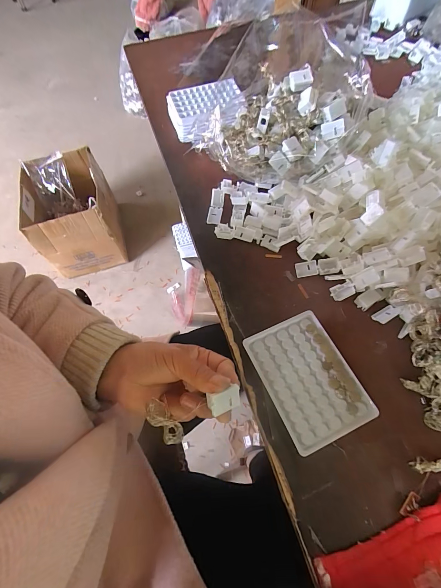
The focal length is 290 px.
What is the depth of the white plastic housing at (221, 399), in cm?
24.2
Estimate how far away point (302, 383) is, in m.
0.315
